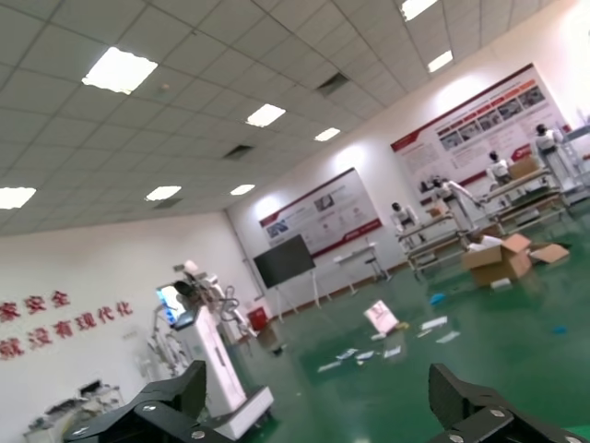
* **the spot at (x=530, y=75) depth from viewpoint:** 628 centimeters
